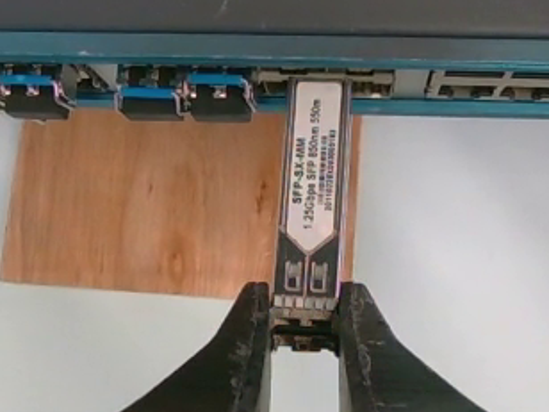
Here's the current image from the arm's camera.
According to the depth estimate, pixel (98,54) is 13.8 cm from the camera.
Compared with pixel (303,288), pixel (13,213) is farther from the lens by 31.9 cm.
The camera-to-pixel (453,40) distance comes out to 12.9 cm.
